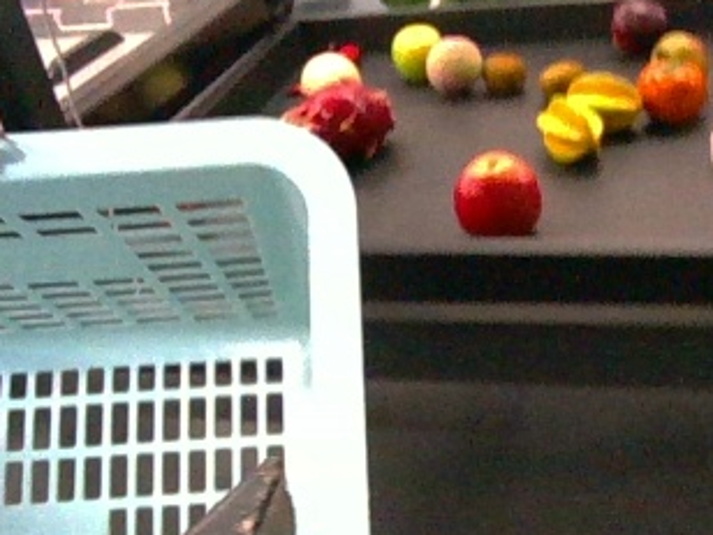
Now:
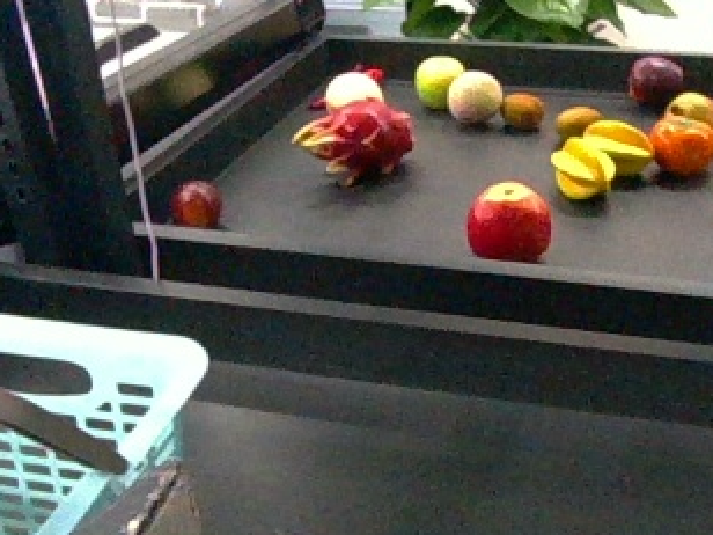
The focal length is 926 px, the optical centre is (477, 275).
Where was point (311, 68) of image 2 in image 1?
[285, 53]
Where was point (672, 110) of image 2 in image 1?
[657, 55]
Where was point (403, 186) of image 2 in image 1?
[388, 168]
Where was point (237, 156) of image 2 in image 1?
hidden
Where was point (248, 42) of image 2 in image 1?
[218, 35]
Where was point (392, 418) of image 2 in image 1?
[392, 414]
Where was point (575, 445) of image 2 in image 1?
[581, 424]
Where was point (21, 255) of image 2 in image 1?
hidden
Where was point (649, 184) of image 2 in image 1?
[641, 135]
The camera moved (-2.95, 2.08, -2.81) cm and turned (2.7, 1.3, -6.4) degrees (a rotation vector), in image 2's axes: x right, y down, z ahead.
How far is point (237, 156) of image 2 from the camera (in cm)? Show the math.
In image 1: hidden, so can't triangulate
Depth ≈ 132.5 cm
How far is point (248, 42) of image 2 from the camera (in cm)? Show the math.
In image 1: (218, 35)
Lens distortion: small
Without the rotation = (218, 35) rotated by (-2.7, -1.3, 6.4) degrees = (224, 51)
Parallax in x = 224 − 248 = -24 px
Pixels from centre = 224 − 477 = -253 px
Depth = (focal length × move right − pixels from centre × move ahead) / parallax = (926 × (-2.95) − (-253) × (-2.81)) / (-24) = (-2731.7 − 710.93) / (-24) = -3442.63 / (-24) = 143.4 cm
